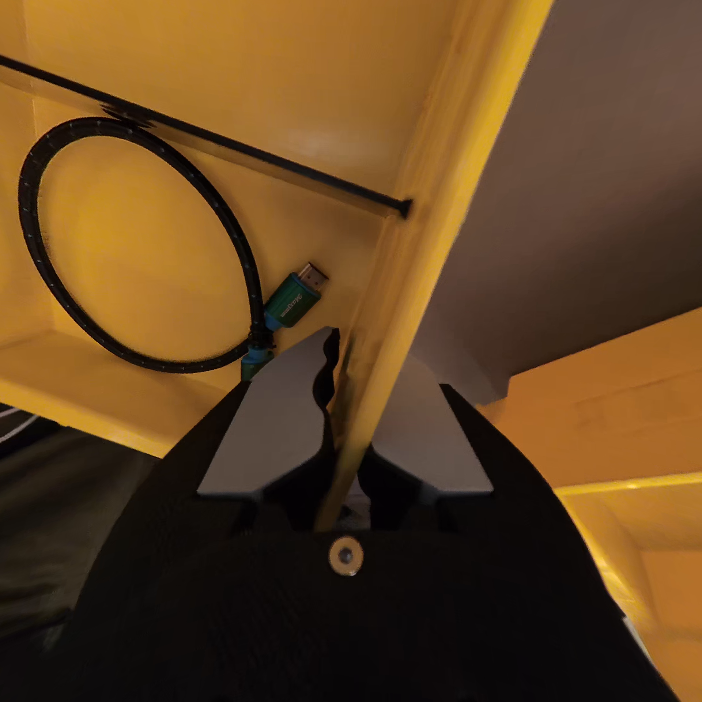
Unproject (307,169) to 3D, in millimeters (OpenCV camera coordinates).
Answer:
(-14, -57, 92)

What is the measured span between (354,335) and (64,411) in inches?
6.29

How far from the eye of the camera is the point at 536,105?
0.427ft

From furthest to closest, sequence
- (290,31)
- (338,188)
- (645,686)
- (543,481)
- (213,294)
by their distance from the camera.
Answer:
1. (213,294)
2. (290,31)
3. (338,188)
4. (543,481)
5. (645,686)

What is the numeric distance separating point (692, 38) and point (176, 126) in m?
0.185

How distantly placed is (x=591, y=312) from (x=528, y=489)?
14.6 cm

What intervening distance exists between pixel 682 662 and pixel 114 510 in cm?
43.8

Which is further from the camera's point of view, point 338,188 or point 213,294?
point 213,294

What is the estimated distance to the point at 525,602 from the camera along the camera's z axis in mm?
45

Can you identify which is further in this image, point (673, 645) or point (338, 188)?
point (673, 645)

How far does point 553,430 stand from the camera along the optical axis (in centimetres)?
13.5

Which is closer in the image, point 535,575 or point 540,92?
point 535,575

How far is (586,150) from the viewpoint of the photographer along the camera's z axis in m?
0.132

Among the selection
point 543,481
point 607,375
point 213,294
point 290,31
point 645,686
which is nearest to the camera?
point 645,686

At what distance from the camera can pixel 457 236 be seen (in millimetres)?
170

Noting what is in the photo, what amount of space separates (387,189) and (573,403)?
0.444 ft

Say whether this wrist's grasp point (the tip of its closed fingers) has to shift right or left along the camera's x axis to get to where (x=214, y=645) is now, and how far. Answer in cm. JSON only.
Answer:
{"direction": "left", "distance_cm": 1.8}

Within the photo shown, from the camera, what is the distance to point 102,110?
0.135m

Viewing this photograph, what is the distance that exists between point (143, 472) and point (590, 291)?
15.24 inches

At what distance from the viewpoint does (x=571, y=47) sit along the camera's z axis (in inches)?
4.66

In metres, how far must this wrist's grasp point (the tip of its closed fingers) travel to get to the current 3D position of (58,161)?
0.173

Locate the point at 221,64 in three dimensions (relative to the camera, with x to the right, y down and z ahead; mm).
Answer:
(-56, -125, 128)

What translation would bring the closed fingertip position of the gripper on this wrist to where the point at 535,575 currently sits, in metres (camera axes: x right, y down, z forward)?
(0.033, 0.046, -0.094)

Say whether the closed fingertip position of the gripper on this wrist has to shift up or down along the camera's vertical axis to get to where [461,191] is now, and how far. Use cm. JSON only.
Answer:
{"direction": "up", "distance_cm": 2.3}

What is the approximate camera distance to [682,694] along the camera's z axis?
17.5 centimetres

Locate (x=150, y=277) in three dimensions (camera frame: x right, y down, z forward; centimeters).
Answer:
(-11.6, -4.3, 17.1)

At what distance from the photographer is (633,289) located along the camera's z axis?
0.151 metres
